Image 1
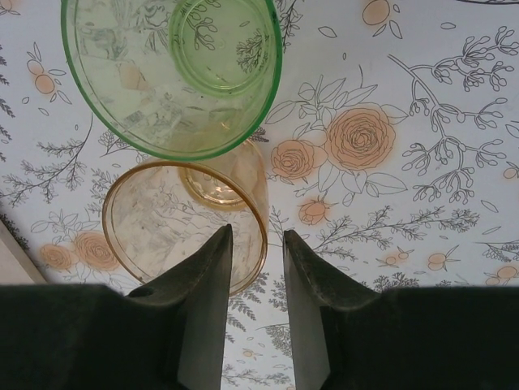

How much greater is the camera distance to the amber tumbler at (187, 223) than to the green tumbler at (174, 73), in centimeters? 5.0 cm
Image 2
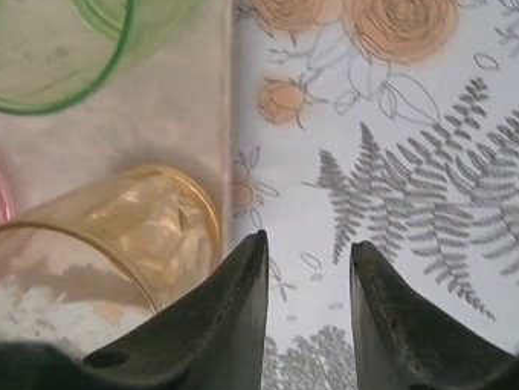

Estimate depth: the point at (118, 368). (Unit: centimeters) 7.4 cm
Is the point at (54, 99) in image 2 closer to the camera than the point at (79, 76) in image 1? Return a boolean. false
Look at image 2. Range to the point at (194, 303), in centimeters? 10.2 cm
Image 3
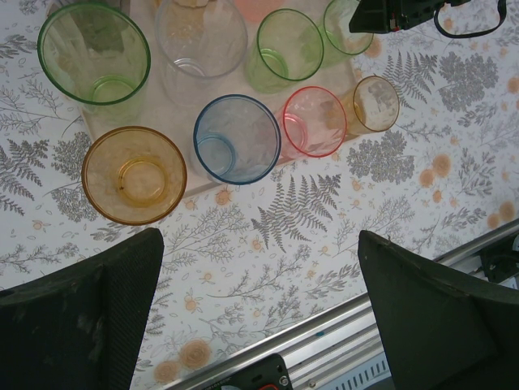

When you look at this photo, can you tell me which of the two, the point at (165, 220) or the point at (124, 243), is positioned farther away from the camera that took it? the point at (165, 220)
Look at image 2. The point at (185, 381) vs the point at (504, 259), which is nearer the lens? the point at (185, 381)
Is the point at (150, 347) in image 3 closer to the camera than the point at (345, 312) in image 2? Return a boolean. false
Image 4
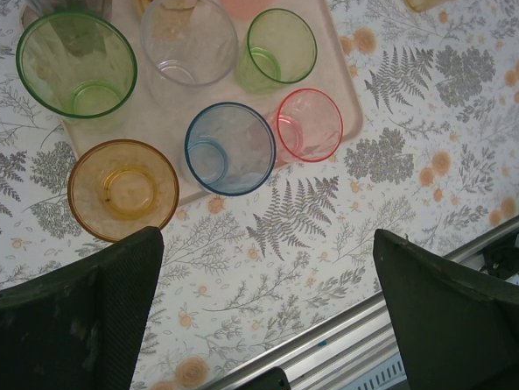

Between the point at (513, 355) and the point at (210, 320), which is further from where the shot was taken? the point at (210, 320)
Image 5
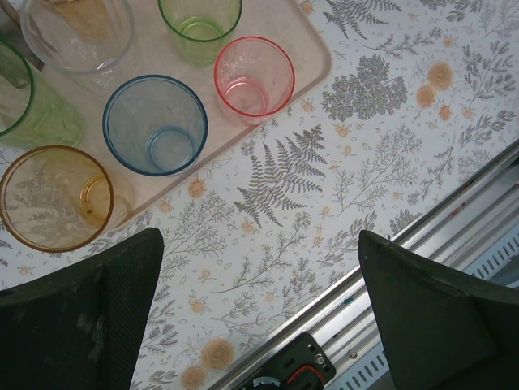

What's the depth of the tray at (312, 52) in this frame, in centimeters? 42.7 cm
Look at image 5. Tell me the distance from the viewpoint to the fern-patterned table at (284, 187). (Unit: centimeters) 42.0 cm
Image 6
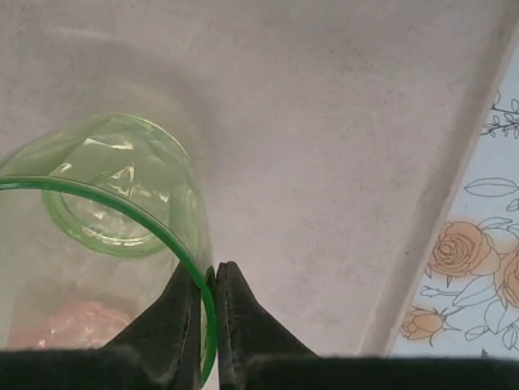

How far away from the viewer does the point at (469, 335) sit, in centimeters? 24.1 cm
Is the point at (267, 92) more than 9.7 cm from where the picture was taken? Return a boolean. true
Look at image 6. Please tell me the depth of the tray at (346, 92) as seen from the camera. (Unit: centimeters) 20.3 cm
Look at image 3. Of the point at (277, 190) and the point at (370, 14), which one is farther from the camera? the point at (277, 190)
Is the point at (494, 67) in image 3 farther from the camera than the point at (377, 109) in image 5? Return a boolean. true
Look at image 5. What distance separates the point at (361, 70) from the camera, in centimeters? 44.3 cm
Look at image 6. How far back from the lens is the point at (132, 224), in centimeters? 18.6 cm
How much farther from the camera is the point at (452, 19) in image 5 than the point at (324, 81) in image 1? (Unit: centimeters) 29.5 cm
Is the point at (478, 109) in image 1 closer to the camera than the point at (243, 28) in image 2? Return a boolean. true
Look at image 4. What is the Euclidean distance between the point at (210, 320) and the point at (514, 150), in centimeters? 62.5 cm
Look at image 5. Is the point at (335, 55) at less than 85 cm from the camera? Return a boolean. true
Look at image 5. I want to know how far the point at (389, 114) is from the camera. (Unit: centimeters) 44.8 cm
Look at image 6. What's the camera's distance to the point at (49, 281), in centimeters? 17.0 cm
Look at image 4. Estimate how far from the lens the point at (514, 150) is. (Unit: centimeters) 63.1 cm
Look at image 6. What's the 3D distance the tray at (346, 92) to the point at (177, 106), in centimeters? 6.8 cm
